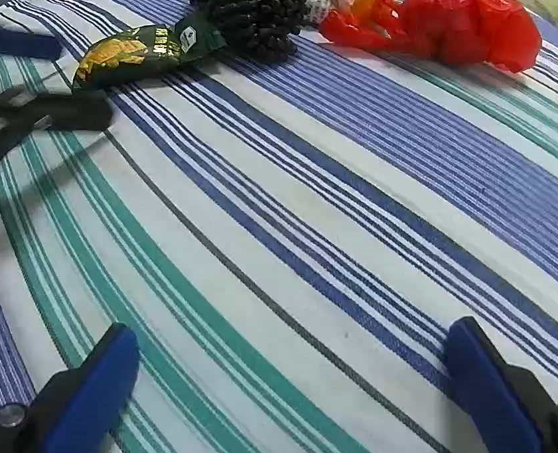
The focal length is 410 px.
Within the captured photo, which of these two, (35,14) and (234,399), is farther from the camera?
(35,14)

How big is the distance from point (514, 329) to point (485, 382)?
3.8 cm

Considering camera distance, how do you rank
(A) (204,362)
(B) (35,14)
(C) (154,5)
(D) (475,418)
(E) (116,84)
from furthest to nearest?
(B) (35,14)
(C) (154,5)
(E) (116,84)
(A) (204,362)
(D) (475,418)

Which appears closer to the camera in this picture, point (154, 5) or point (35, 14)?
point (154, 5)

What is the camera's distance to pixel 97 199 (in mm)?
155

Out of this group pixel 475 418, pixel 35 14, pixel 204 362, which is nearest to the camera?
pixel 475 418

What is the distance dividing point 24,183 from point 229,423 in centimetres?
14.2

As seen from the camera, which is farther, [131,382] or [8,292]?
[8,292]

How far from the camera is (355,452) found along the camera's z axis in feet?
0.316

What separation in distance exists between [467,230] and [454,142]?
0.158 ft

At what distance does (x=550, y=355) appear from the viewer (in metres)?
0.106

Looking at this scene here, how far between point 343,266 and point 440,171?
6.2 cm

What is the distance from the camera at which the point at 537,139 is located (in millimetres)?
167

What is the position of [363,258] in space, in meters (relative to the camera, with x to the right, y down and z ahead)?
(0.028, 0.011, 0.133)

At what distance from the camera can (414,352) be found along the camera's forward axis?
113mm

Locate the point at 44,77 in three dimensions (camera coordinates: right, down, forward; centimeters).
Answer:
(-15.5, -9.7, 22.3)

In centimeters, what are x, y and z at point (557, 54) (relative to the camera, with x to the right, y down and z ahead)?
(19.9, -12.4, 22.4)

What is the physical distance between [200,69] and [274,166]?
8.8cm

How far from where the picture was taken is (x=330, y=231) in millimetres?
141

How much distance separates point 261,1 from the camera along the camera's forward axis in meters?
0.186

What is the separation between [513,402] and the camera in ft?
0.240

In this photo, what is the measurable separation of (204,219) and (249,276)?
0.097 ft

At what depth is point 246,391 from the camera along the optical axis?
0.108 m
